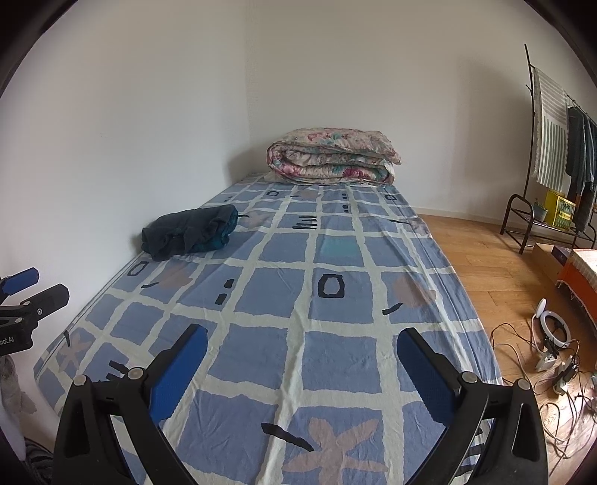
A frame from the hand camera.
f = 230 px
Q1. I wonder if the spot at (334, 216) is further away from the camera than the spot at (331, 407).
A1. Yep

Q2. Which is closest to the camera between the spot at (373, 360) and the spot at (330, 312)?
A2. The spot at (373, 360)

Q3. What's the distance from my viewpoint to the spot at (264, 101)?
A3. Around 143.2 centimeters

